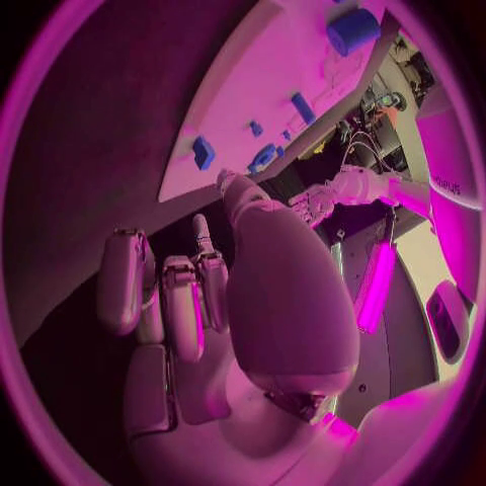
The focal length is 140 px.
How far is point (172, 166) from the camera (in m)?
0.142
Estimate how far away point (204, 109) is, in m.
0.095
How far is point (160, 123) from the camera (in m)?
0.090
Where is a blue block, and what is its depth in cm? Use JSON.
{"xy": [205, 154], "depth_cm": 12.9}
